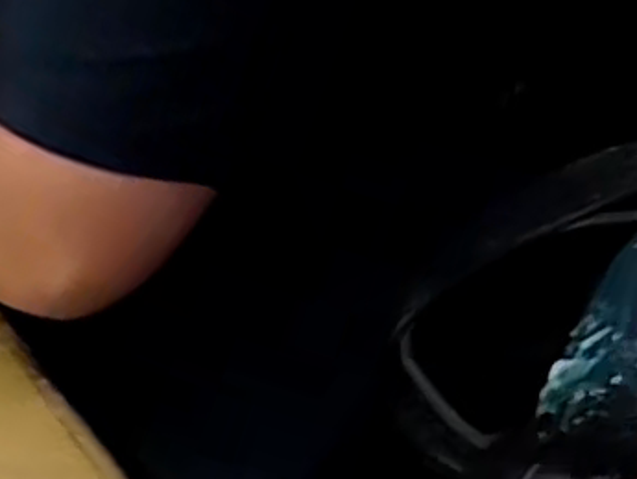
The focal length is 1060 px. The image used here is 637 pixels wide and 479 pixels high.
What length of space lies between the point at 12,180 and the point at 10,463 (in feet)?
0.46

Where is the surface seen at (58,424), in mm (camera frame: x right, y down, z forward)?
(-123, 87, 505)

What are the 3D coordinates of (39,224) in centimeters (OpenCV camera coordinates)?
(-11.5, -0.6, 44.2)

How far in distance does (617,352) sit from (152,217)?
8.63 inches

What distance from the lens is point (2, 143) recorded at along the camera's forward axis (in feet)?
1.40

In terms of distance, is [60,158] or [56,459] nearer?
[60,158]

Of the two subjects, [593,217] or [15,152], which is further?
[593,217]

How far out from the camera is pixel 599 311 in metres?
0.32

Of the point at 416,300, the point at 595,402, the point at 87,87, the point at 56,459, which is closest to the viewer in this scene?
the point at 595,402

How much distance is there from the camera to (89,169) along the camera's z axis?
0.43 meters

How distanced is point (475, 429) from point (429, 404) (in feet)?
0.24

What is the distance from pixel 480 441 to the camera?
2.745 ft

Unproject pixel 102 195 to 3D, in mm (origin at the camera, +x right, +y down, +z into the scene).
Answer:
(-88, -18, 435)

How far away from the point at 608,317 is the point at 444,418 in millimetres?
482

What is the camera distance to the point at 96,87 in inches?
16.67

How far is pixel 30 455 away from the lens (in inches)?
19.29

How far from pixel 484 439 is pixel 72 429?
0.42 metres

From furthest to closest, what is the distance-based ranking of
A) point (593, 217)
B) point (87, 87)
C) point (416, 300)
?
point (593, 217)
point (416, 300)
point (87, 87)

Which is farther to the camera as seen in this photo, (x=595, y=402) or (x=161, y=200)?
(x=161, y=200)

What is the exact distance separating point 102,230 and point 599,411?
0.24 meters

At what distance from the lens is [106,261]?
456 millimetres

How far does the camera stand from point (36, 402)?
51.6cm

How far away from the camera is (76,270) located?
455 mm
